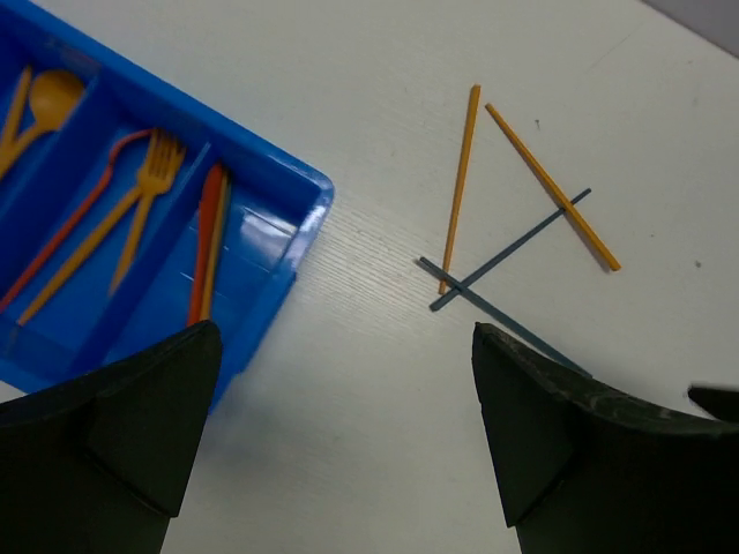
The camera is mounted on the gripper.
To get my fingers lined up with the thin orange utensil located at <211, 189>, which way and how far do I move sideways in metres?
The left/right gap between the gripper fingers and the thin orange utensil located at <211, 189> measures 0.105 m left.

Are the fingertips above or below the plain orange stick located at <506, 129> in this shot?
The fingertips appear below the plain orange stick located at <506, 129> in the shot.

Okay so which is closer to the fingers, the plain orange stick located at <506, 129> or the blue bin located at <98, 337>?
Comparing distances from the fingertips to the plain orange stick located at <506, 129> and to the blue bin, the shorter one belongs to the blue bin.

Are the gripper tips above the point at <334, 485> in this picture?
Yes.

